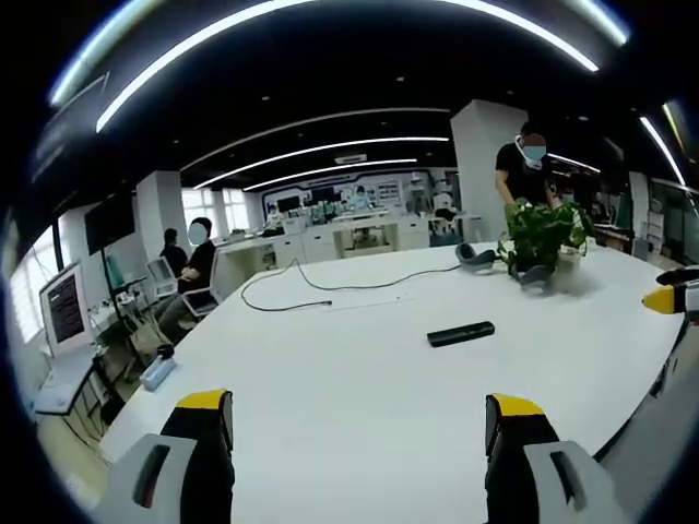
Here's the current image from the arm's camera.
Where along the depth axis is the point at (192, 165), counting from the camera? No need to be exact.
310 cm.
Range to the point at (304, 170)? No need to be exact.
475 cm.
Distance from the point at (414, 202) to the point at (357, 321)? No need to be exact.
320 cm.
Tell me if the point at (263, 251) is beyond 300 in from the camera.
No.
